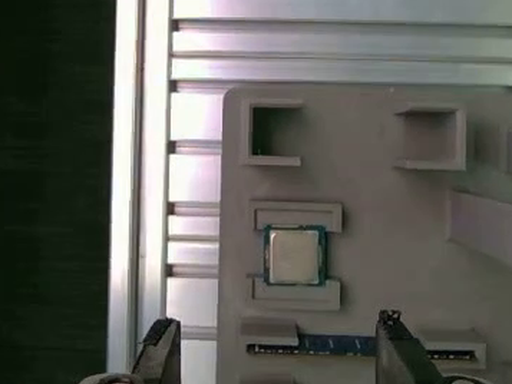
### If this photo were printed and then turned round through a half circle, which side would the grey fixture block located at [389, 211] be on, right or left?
left

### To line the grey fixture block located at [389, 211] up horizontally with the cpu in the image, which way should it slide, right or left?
left

